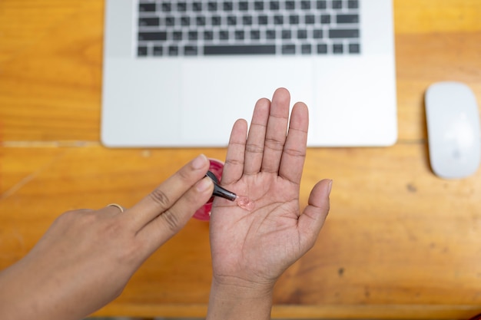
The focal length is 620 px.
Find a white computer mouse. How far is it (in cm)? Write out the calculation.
Pixel: (452, 130)
Edge pixels: (448, 82), (457, 178)
Span in the image = √((457 - 448)² + (178 - 82)²) = 96 px
True span ≈ 11.2 cm
Distance from the camera = focal length · true span / span in the image = 620 · 11.2 / 96 = 72.3 cm
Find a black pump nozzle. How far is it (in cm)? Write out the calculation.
Pixel: (220, 189)
Edge pixels: (206, 173), (232, 200)
Span in the image = √((232 - 206)² + (200 - 173)²) = 37 px
True span ≈ 3.8 cm
Distance from the camera = focal length · true span / span in the image = 620 · 3.8 / 37 = 63.7 cm
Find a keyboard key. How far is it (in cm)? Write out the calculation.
Pixel: (239, 50)
Edge pixels: (204, 50), (275, 49)
Span in the image = √((275 - 204)² + (50 - 49)²) = 71 px
True span ≈ 8.7 cm
Distance from the camera = focal length · true span / span in the image = 620 · 8.7 / 71 = 76.0 cm
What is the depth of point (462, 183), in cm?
72.6
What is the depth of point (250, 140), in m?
0.664
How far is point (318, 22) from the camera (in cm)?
74.7
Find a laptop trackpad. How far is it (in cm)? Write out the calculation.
Pixel: (237, 94)
Edge pixels: (183, 112), (310, 64)
Span in the image = √((310 - 183)² + (112 - 64)²) = 136 px
True span ≈ 16.4 cm
Distance from the camera = focal length · true span / span in the image = 620 · 16.4 / 136 = 74.8 cm
